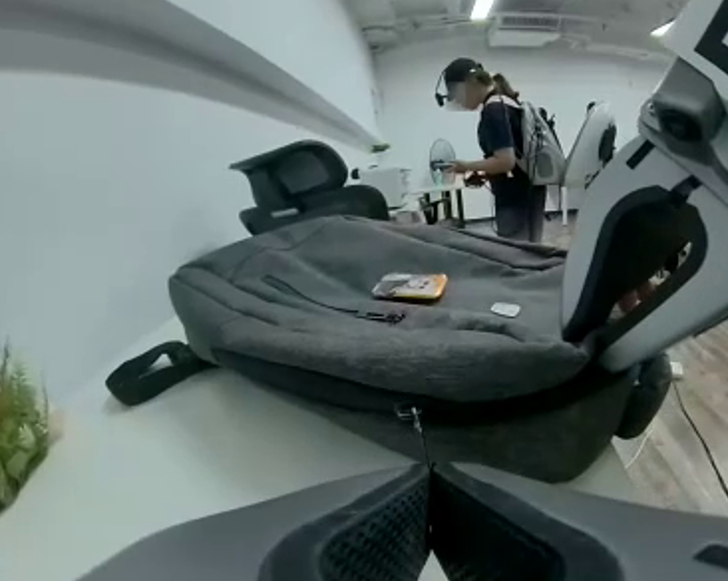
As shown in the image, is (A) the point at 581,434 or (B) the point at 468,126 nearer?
(A) the point at 581,434

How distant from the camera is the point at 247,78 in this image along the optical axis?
3.853ft

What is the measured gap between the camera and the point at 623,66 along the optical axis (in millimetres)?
3081

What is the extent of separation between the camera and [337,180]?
0.793m

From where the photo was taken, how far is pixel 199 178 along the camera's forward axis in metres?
0.930

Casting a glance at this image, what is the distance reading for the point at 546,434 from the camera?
0.351 feet

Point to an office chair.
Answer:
[313, 180]

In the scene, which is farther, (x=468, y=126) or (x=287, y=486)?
(x=468, y=126)

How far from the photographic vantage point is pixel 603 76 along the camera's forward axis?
3238 mm

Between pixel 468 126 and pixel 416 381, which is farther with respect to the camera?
pixel 468 126

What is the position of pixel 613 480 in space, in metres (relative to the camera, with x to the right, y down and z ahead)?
(0.118, 0.093, 0.097)

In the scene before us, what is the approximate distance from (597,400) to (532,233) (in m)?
1.551

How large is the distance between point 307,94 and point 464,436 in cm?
194.4

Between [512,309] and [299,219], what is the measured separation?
0.711 metres

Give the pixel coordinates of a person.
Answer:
[500, 168]

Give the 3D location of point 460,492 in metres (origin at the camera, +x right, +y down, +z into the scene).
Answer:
(0.028, 0.063, 0.078)

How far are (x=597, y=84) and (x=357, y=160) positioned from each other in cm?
401.6

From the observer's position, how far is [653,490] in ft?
1.712

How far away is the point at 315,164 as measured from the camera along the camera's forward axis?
774mm
